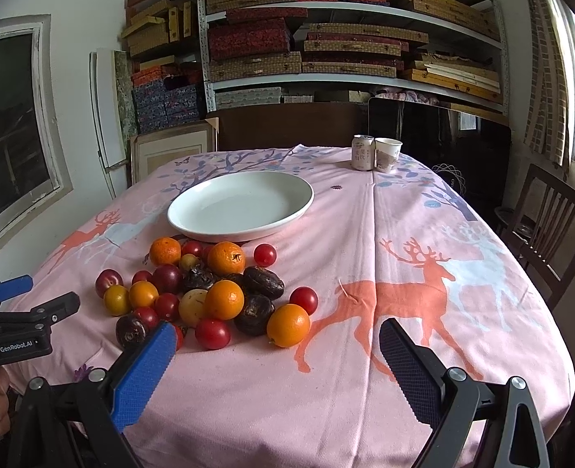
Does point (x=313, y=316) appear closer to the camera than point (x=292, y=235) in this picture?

yes

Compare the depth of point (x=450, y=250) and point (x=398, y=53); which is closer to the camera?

point (x=450, y=250)

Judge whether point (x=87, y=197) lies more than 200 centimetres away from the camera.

no

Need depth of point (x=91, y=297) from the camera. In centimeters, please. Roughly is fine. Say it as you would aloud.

twenty-seven centimetres

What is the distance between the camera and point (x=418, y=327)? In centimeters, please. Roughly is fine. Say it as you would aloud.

twenty-two centimetres

